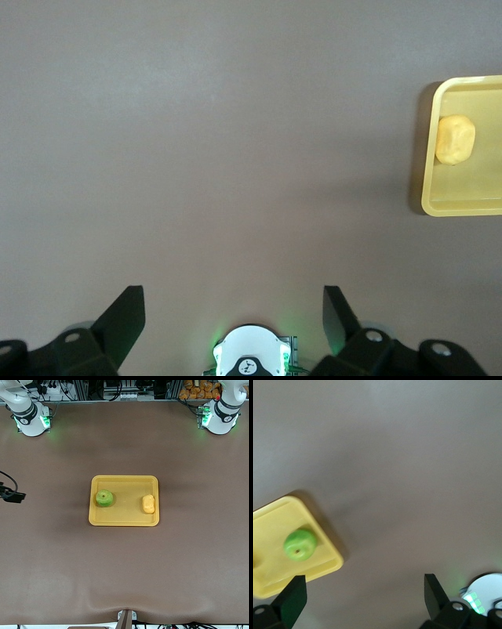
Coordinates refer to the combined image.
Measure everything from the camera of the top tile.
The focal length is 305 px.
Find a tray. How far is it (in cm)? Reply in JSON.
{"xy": [462, 208], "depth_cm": 59.8}
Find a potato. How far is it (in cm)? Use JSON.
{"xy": [455, 138], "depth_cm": 53.5}
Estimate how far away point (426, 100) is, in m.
0.56
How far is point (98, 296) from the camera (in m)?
0.70
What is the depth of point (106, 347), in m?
0.12
